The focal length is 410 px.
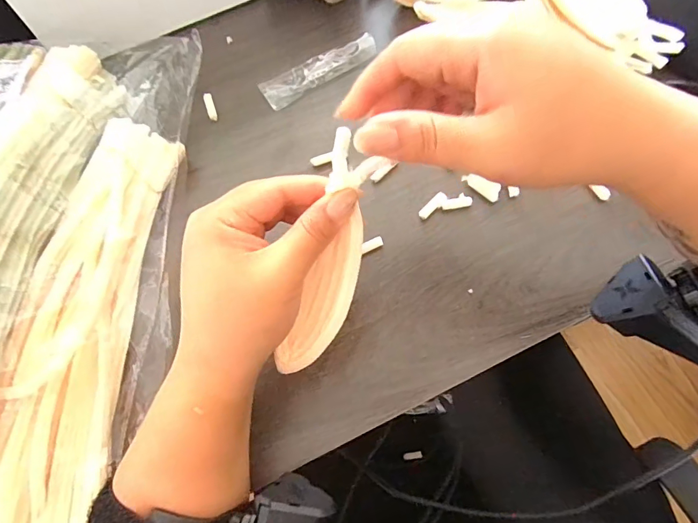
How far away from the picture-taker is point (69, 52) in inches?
12.77

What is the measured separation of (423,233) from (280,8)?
0.967 feet

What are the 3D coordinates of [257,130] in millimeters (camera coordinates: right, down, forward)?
(-83, -119, 371)

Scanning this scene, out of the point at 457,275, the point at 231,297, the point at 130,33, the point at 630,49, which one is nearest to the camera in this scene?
the point at 231,297

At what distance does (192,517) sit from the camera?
0.20 m

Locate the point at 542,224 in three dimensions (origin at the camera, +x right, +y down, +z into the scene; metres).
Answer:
(0.150, -0.028, 0.316)

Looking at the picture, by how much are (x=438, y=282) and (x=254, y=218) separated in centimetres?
15.3

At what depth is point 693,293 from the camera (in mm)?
201

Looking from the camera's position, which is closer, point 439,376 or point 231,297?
point 231,297

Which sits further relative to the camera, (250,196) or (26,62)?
(26,62)

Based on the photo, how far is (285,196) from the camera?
8.60 inches

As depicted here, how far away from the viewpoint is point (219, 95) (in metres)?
0.39

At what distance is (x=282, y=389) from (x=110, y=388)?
0.12 metres

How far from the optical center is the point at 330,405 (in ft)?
0.91

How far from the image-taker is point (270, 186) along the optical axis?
21.5 centimetres

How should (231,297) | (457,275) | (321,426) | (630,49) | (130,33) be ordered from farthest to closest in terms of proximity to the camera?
1. (130,33)
2. (630,49)
3. (457,275)
4. (321,426)
5. (231,297)

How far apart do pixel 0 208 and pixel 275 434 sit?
0.748ft

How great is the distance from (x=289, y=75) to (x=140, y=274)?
225 millimetres

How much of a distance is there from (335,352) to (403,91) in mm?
176

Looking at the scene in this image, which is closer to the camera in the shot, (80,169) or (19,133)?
(19,133)

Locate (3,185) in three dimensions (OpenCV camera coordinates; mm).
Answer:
(-223, -49, 264)

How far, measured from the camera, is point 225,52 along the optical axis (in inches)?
16.01

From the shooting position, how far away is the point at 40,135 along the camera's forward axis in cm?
28.8
